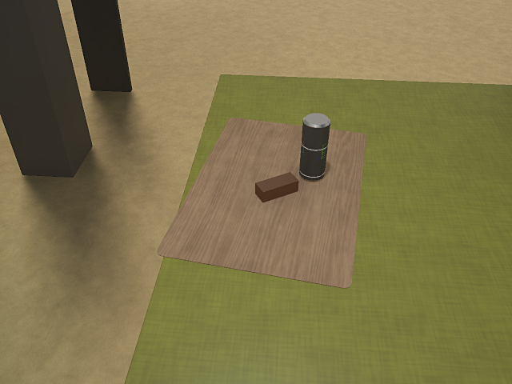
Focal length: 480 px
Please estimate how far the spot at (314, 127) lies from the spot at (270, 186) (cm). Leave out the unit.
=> 14.1
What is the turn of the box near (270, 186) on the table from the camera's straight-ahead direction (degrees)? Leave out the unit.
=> 62
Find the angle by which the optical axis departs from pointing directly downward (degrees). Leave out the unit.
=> 52
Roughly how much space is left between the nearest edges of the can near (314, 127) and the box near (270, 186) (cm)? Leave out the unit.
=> 2.9
